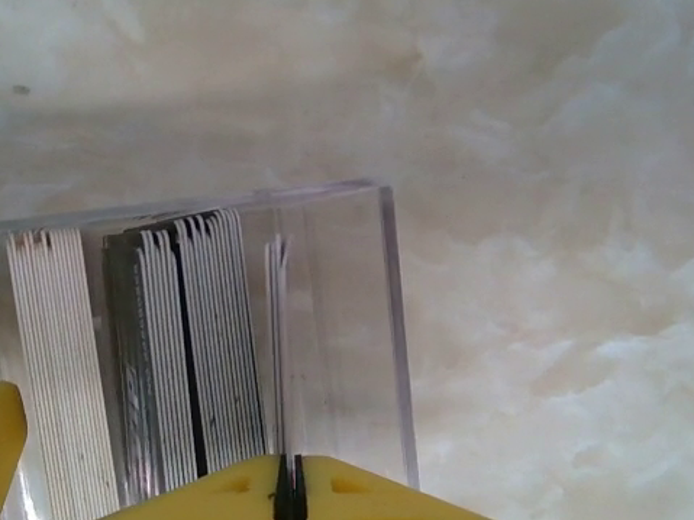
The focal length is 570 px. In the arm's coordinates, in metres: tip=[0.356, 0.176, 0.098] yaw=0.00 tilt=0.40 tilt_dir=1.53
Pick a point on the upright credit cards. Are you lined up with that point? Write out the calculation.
Upright credit cards: at (189, 349)
Going straight down, the gripper lands at: (287, 365)
Error right in the image ≈ -0.019 m
Error up in the image ≈ 0.019 m
Image right, in the arm's axes = (cos(yaw), sin(yaw)) = (cos(0.00), sin(0.00)) = (1.000, 0.000)
Image up, in the arm's axes = (-sin(yaw), cos(yaw)) = (0.000, 1.000)
Move = error right × image right + error up × image up = -0.019 × (1.000, 0.000) + 0.019 × (0.000, 1.000) = (-0.019, 0.019) m
Target = tip + move = (0.356, 0.176) + (-0.019, 0.019) = (0.337, 0.195) m
Distance to move = √((-0.019)² + 0.019²) = 0.027 m
Lined up (within 0.02 m)? 0.027 ≥ 0.02, so no
